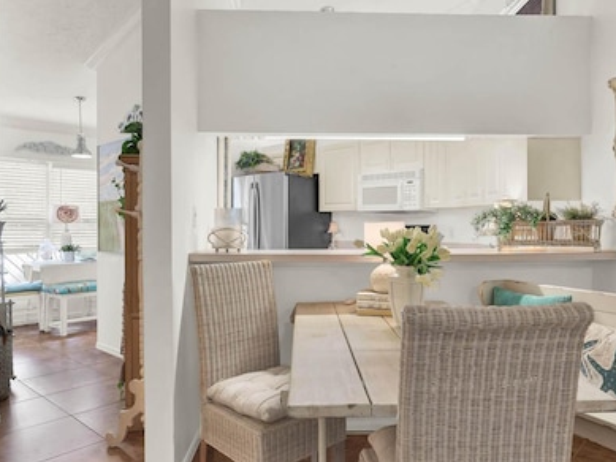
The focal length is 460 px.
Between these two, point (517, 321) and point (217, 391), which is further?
point (217, 391)

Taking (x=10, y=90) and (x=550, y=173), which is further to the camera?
(x=10, y=90)

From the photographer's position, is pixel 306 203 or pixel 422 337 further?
pixel 306 203

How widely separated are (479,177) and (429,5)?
1.67 m

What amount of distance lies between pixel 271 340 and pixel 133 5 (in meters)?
3.01

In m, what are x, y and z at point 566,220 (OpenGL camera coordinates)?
(1.45, 0.06, -2.54)

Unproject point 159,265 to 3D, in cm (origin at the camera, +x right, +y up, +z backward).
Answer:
(-65, -15, -207)

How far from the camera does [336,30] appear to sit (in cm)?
263

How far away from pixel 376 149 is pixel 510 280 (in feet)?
7.76

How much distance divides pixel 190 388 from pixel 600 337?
199 cm

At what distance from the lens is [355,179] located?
4.79 m

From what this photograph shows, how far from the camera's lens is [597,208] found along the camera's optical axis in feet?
8.34

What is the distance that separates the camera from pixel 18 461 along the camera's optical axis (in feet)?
8.08

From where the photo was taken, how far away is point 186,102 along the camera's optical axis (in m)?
2.34

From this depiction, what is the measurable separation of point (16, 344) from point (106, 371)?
5.39ft

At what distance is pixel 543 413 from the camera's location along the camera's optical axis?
1077mm

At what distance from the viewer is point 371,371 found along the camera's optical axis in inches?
56.9

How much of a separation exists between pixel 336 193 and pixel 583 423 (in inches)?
133

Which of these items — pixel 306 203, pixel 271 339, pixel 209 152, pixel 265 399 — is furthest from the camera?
pixel 306 203

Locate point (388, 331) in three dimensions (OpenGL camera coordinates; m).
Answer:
(0.34, -0.42, -1.95)

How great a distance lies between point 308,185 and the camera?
4.98 meters

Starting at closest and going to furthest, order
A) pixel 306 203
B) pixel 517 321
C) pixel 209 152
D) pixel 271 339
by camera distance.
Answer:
pixel 517 321
pixel 271 339
pixel 209 152
pixel 306 203

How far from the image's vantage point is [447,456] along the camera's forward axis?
1.08 meters
